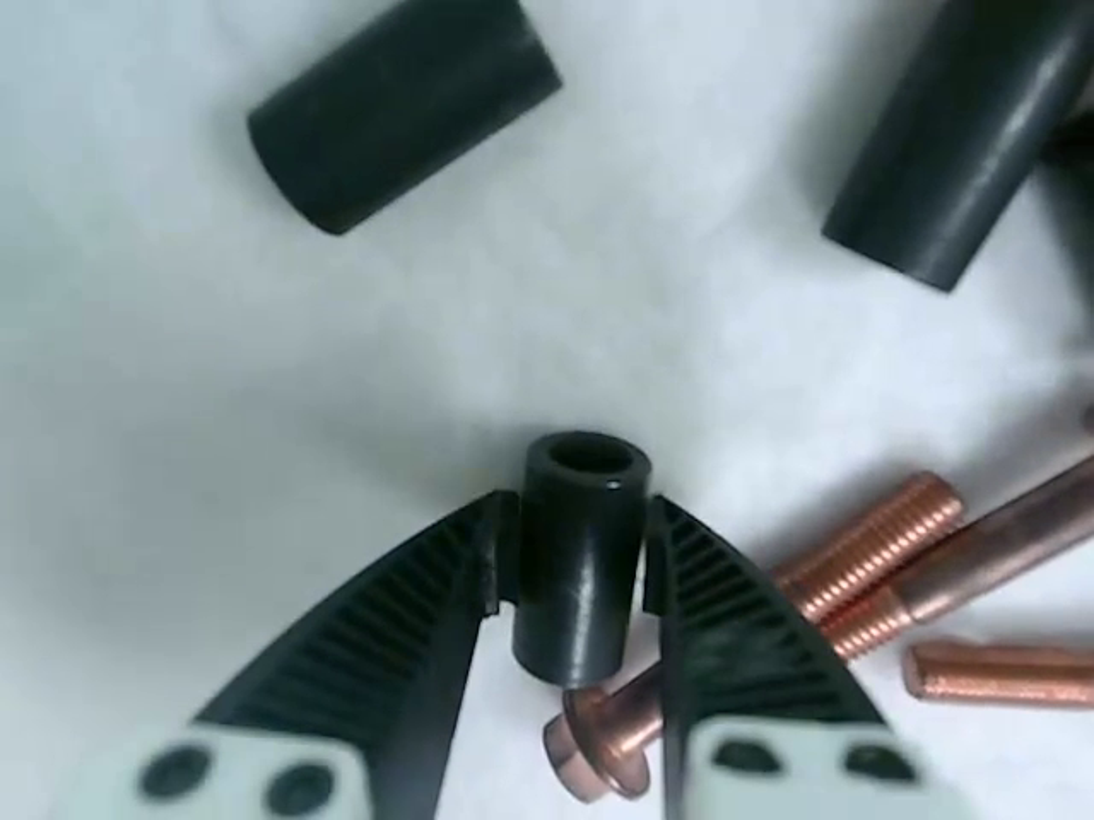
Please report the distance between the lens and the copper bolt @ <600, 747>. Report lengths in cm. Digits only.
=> 11.7
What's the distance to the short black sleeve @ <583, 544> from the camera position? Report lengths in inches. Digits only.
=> 4.1
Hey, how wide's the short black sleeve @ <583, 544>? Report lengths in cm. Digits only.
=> 1.7
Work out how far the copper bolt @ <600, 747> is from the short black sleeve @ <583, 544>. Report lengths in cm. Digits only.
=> 3.6
